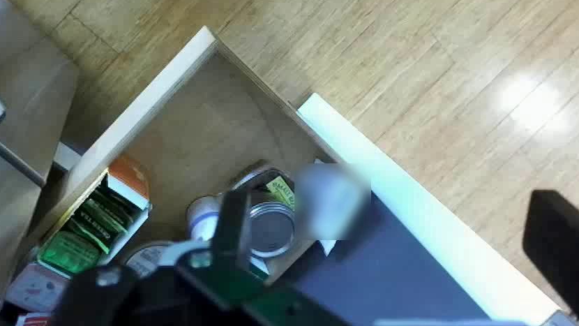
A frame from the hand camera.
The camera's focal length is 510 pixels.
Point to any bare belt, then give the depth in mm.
no bare belt in this image

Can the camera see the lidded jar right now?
yes

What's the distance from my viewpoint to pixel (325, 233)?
about 788mm

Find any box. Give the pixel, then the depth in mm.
(124, 234), 681mm

